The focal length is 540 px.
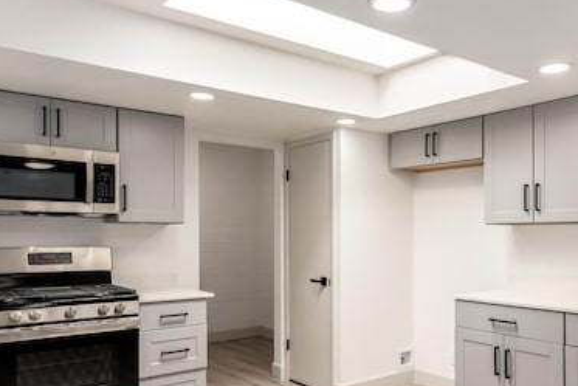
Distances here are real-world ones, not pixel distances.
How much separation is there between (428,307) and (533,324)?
60.9 inches

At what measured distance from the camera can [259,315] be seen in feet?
22.2

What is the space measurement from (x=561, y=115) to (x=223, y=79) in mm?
2093

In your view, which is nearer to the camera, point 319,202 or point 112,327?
point 112,327

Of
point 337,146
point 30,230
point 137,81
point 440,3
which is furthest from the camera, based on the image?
point 337,146

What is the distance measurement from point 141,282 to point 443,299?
2.41m

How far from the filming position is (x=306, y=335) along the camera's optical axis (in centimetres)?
453

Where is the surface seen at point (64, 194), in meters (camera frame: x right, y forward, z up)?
(-1.37, 3.48, -0.02)

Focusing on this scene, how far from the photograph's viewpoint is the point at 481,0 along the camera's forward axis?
2.02m

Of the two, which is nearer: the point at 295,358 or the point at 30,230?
the point at 30,230

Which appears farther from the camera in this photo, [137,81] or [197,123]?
[197,123]

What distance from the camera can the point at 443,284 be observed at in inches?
172

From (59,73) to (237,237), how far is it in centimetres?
396

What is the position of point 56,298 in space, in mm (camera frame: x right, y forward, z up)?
(-1314, 3182, -609)

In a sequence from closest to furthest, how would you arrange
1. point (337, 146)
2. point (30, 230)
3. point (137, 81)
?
point (137, 81), point (30, 230), point (337, 146)

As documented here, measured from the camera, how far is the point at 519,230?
380 centimetres

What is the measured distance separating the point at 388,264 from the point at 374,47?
1805 mm

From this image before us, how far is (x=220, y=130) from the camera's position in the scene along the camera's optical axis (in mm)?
4543

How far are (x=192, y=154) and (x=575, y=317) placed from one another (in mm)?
3013

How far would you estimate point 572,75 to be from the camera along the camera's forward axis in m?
2.82

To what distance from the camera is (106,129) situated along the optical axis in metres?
3.68

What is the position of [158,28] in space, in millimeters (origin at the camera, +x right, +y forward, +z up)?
(-680, 3033, 865)

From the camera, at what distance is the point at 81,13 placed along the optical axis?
9.24ft
